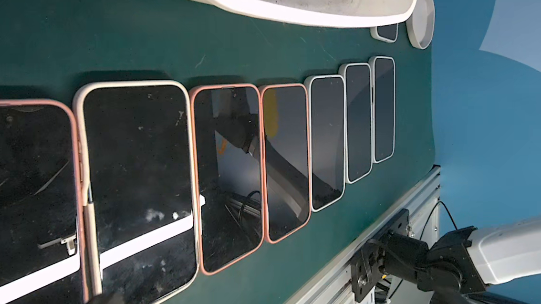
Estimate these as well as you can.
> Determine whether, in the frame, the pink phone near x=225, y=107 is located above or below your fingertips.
In the frame, the pink phone near x=225, y=107 is above the fingertips.
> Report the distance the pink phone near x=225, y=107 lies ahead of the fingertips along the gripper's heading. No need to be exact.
Close to 180 millimetres.
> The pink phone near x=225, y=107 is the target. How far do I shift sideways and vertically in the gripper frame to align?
Shift 45 millimetres to the left and 34 millimetres down.
